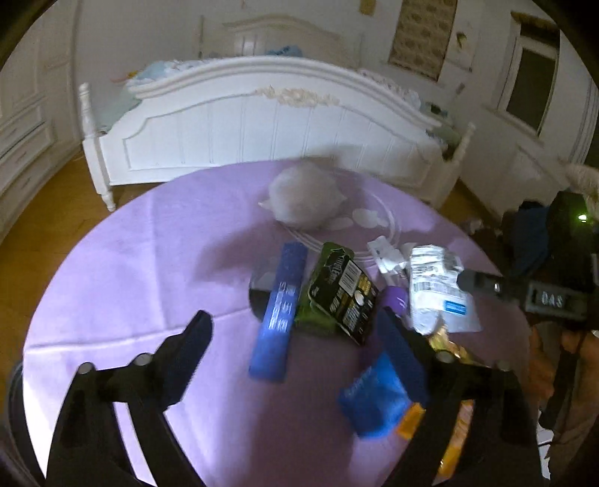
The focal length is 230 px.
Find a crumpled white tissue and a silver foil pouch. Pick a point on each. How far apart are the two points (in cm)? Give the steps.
Crumpled white tissue: pixel (301, 200), depth ≈ 19.7 cm
Silver foil pouch: pixel (434, 289), depth ≈ 17.8 cm
Offset in the image plane ≈ 14.3 cm
Depth offset = 19.7 - 17.8 = 1.9 cm
Total distance = sqrt(offset in the image plane^2 + depth offset^2) = sqrt(14.3^2 + 1.9^2) = 14.4 cm
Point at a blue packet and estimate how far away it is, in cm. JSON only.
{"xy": [374, 397], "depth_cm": 9.9}
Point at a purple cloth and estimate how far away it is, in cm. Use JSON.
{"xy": [131, 270], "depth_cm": 16.0}
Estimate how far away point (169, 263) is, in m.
0.174
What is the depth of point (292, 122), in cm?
81.7
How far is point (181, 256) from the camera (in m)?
0.181
